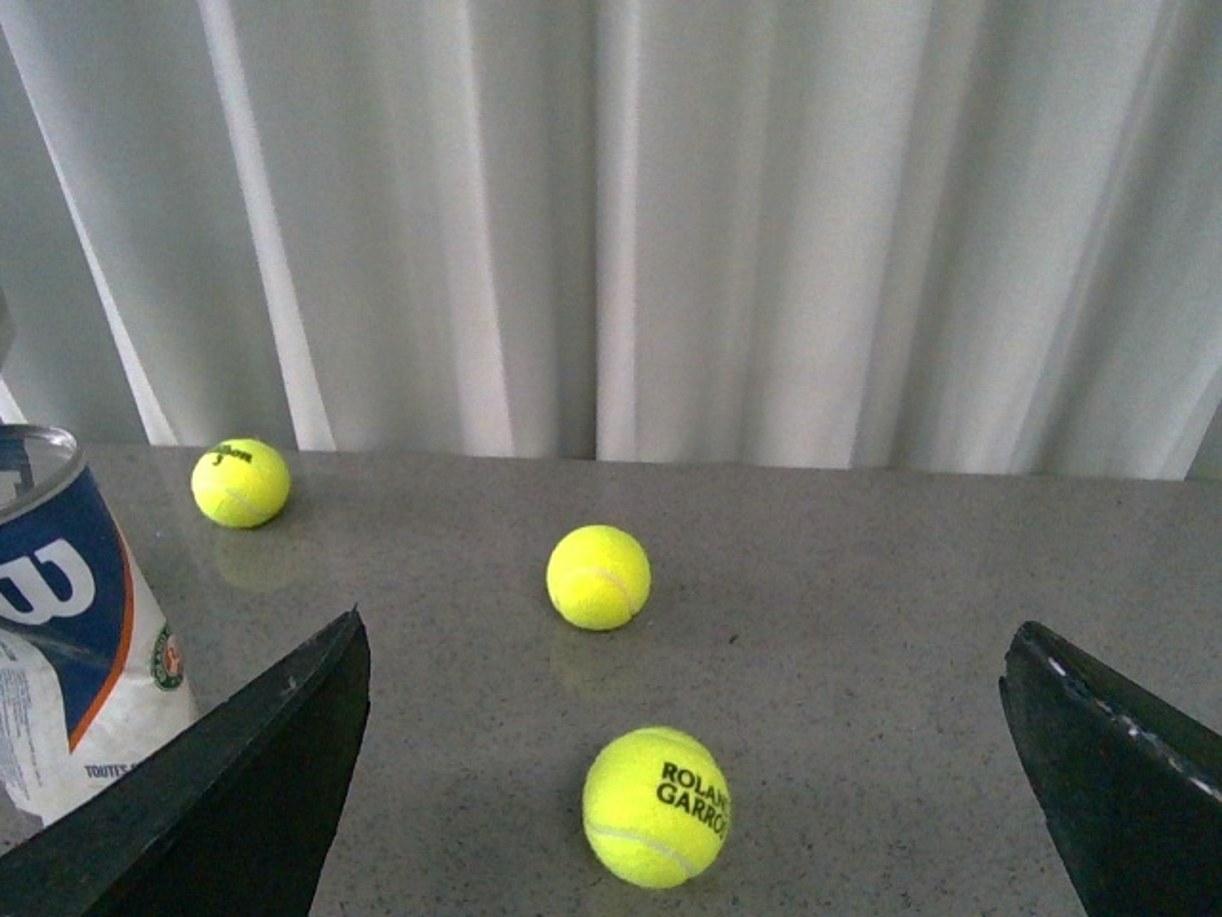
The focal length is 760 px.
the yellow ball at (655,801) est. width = 0.066 m
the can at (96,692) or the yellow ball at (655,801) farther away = the yellow ball
